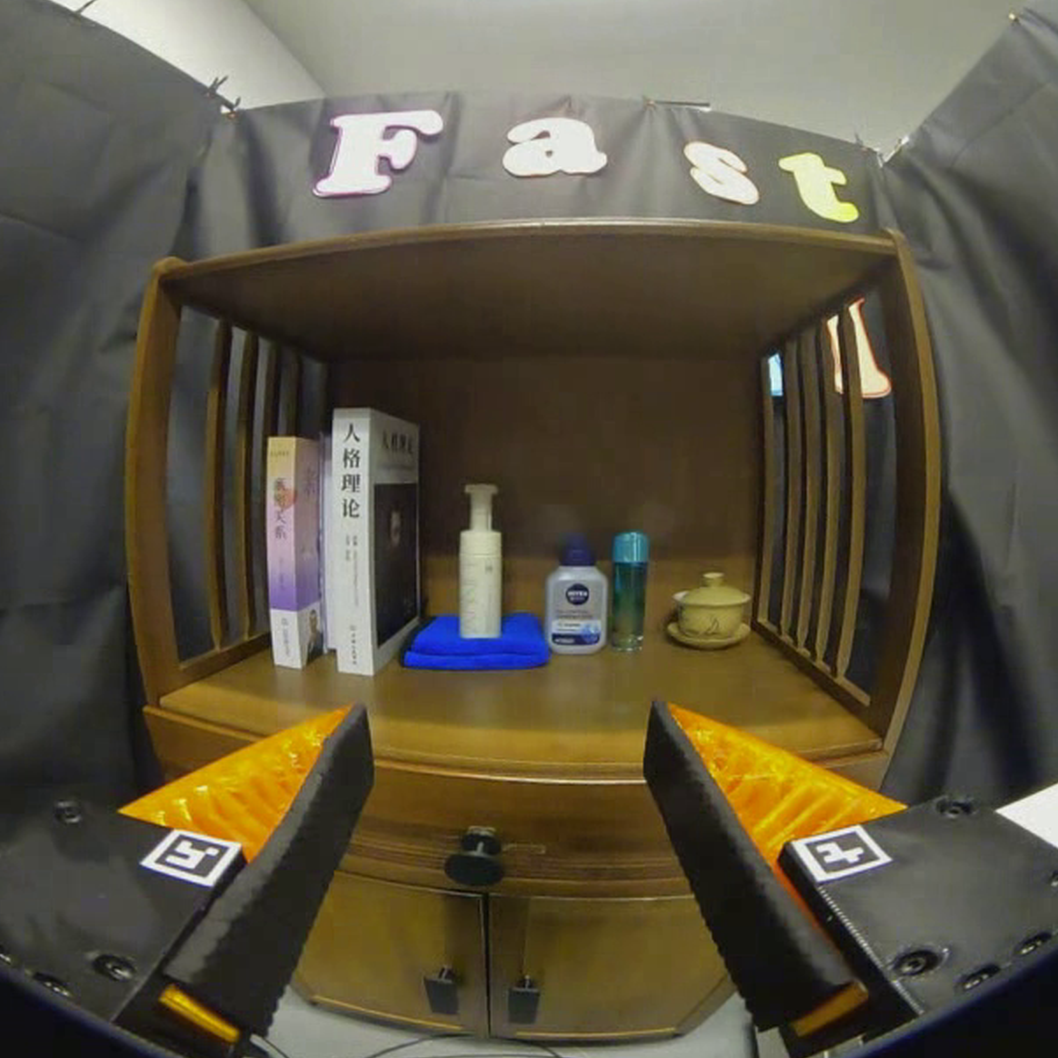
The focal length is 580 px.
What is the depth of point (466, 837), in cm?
31.9
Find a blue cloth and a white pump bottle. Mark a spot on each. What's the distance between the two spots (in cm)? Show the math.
Blue cloth: pixel (443, 649), depth ≈ 51.3 cm
White pump bottle: pixel (482, 543), depth ≈ 58.0 cm
Gap in the image plane ≈ 11.2 cm
Depth gap = 58.0 − 51.3 = 6.7 cm
Total distance = √(gap in the image plane² + depth gap²) = √(11.2² + 6.7²) = 13.1 cm
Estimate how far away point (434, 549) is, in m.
0.693
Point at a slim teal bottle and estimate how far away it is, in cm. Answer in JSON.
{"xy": [631, 547], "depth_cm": 56.1}
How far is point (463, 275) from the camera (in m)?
0.419
